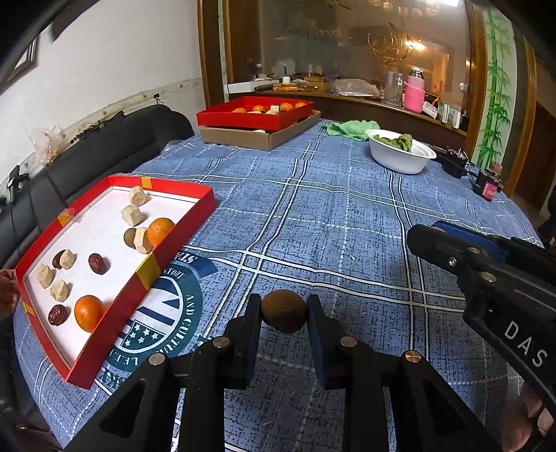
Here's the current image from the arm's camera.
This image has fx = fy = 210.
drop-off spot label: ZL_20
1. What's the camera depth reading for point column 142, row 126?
35 inches
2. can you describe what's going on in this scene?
a robot gripper is working over a table covered with a blue and white patterned cloth. there's a red-edged tray with fruit and pale lumpy pieces on the left, and another red tray with orange fruit and a white bowl of greens at the back. behind the table there's a wooden counter with assorted items, including a pink bottle.
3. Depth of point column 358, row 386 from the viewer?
2 inches
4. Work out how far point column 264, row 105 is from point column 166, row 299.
25 inches
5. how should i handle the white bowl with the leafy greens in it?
keep it level, lift with both hands
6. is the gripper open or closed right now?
closed around a small brown fruit
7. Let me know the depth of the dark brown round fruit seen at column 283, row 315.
4 inches
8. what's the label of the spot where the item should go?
it should go to the spot labelled ZL_20.
